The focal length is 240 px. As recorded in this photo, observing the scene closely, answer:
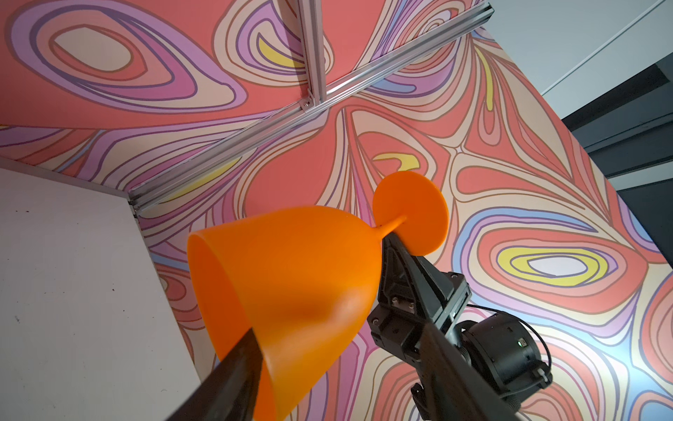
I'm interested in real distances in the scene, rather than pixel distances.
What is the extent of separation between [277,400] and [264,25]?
0.45m

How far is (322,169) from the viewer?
552 millimetres

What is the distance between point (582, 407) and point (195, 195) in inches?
36.12

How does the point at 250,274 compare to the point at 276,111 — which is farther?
the point at 276,111

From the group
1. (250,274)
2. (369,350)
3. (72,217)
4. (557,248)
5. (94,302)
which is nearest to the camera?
(250,274)

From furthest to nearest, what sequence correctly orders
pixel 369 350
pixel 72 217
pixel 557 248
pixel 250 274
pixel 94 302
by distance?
1. pixel 557 248
2. pixel 369 350
3. pixel 72 217
4. pixel 94 302
5. pixel 250 274

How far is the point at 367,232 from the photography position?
0.14m

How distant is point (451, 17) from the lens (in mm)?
592

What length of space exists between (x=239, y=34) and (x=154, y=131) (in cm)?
22.3

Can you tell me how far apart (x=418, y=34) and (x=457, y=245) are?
48.7 cm

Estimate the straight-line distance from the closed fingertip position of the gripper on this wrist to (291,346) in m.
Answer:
0.02

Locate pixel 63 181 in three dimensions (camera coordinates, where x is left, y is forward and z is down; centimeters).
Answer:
(43.3, 36.9, -3.7)

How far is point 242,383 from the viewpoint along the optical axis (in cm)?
7.9

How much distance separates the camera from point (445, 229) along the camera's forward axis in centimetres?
19.1

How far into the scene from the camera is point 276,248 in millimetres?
99

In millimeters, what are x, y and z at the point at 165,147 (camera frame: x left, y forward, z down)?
(344, 464, -109)

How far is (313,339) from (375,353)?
0.45 meters

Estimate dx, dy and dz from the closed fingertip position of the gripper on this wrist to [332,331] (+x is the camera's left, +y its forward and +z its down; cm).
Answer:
(0.2, 0.9, 0.0)

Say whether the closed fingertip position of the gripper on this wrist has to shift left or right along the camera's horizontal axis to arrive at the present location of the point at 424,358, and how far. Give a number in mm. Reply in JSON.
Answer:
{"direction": "right", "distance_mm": 31}

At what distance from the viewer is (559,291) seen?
19.76 inches

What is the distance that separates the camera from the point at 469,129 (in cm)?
56.6

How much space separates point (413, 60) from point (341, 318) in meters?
0.67

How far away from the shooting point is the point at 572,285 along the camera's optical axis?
50.4 cm

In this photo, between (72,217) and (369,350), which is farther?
(369,350)

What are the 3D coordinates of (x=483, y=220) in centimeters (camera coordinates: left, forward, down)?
(-32.3, 52.6, 2.8)

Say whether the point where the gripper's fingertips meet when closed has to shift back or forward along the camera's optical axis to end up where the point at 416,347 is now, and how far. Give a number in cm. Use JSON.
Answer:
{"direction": "forward", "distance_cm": 11.9}

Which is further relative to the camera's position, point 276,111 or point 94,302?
point 276,111
